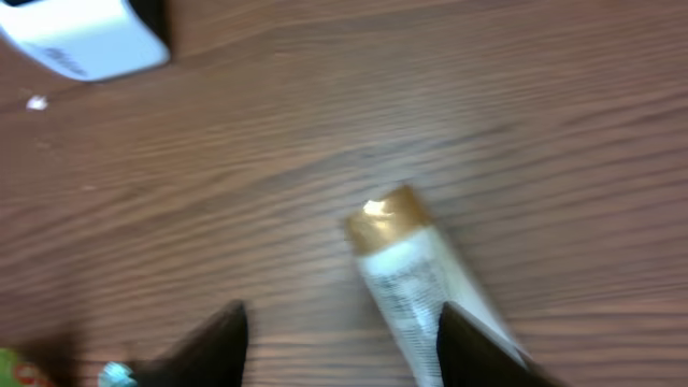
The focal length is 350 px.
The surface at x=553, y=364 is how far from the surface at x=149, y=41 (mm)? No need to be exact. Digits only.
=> 339
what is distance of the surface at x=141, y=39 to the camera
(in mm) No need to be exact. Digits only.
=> 242
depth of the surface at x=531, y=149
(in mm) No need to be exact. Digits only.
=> 218
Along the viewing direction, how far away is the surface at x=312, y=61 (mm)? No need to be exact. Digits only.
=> 248
